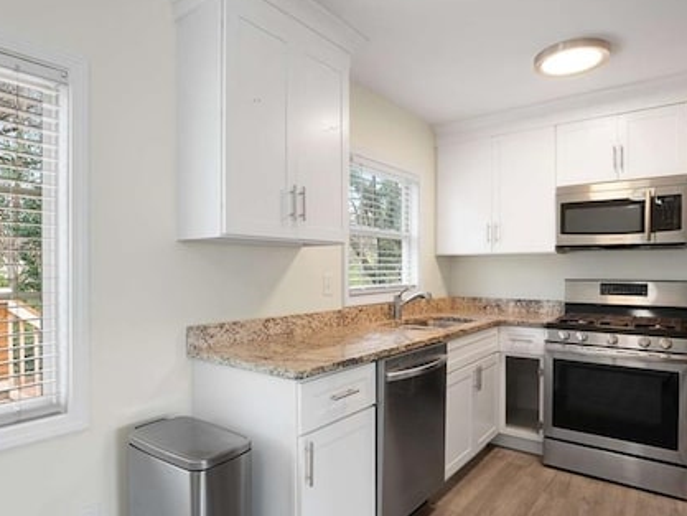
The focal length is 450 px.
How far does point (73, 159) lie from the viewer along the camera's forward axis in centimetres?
170

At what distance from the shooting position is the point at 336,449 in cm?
181

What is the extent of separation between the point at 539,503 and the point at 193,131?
2655 mm

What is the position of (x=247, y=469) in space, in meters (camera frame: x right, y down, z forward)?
(-0.34, 0.75, 1.59)

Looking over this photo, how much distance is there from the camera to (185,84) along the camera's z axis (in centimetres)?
198

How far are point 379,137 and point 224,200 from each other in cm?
173

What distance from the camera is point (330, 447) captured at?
1775 millimetres

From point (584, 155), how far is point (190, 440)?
3.12 meters

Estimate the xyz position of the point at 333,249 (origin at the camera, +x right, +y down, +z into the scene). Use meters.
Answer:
(-0.06, -0.05, 2.87)

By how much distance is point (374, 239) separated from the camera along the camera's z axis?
3359 millimetres

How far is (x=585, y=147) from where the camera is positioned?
3257mm

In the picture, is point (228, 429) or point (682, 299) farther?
point (682, 299)

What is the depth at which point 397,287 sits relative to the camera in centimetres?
349

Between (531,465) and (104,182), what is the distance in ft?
9.96

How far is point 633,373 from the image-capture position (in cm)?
271

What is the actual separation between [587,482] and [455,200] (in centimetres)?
224

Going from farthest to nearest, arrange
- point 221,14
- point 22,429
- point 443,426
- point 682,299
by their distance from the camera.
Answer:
point 682,299 > point 443,426 > point 221,14 > point 22,429

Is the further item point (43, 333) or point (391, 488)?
point (391, 488)

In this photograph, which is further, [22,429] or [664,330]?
[664,330]

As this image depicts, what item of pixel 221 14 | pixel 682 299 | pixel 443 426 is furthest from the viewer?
pixel 682 299

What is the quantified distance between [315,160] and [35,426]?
1.54 metres

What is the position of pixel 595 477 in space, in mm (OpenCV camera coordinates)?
(1589, 1383, 2799)

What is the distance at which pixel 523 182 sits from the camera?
3.50 meters
